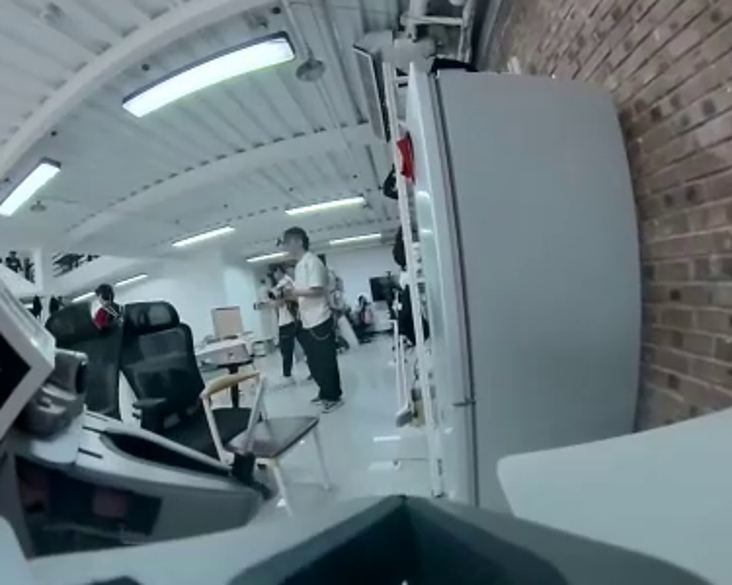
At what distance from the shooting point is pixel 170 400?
4.716 ft

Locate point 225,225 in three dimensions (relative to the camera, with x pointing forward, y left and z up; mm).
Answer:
(4318, 2053, 1024)

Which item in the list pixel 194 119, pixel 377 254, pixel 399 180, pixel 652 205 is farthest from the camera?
pixel 377 254

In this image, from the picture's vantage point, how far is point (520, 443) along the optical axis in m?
0.61

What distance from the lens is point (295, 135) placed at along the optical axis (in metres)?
3.23

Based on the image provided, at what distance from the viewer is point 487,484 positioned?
0.61 meters

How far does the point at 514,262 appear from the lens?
62.8cm

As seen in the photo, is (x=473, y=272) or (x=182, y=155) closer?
(x=473, y=272)

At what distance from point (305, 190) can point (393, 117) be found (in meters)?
3.34

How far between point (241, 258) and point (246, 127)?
2004 millimetres

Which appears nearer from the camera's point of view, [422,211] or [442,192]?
[442,192]

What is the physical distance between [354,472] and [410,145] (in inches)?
61.73

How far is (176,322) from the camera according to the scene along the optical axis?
1.66 meters

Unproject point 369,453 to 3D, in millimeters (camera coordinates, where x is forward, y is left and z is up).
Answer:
(1639, -1, -979)

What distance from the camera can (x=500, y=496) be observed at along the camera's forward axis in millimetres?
608

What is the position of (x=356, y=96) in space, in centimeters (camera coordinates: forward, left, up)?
(269.4, 13.7, 186.8)

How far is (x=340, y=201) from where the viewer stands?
422.7 cm

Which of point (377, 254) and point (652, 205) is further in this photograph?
point (377, 254)

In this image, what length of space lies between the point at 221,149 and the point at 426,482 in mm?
3685

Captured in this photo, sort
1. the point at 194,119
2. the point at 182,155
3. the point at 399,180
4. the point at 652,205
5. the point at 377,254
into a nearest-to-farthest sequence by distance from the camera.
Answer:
the point at 652,205, the point at 399,180, the point at 194,119, the point at 182,155, the point at 377,254

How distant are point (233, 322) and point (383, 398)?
230.7cm

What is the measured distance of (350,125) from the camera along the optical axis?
3.20 m

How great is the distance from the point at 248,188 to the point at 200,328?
2121 millimetres
